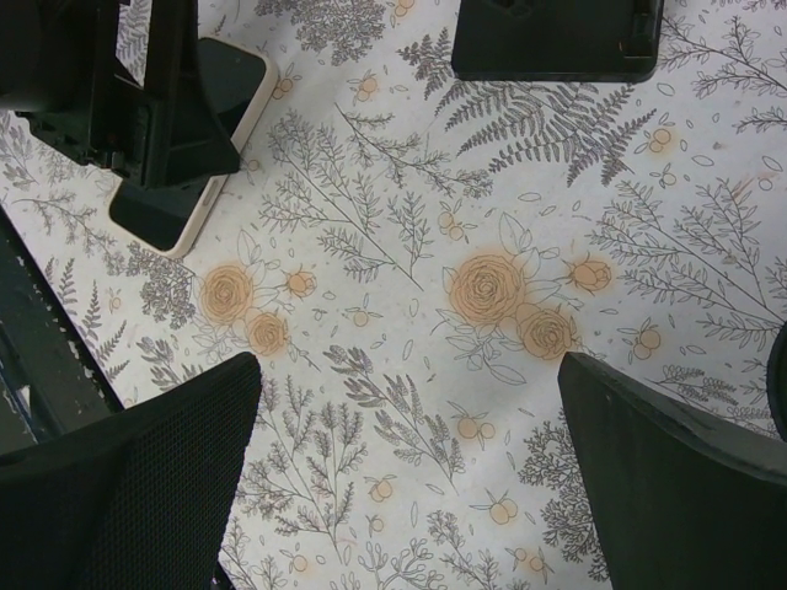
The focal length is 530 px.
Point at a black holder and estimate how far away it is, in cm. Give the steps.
Position in the image: (525, 39)
Opposite edges: (455, 41), (657, 41)
Apparent span = 657 - 455 = 202 px
True span ≈ 11.2 cm
Depth = focal length × true span / apparent span = 530 × 11.2 / 202 = 29.4 cm
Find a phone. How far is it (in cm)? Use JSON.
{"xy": [160, 215], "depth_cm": 35.9}
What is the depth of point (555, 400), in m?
0.283
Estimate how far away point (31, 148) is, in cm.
41.9
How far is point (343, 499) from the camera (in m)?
0.309
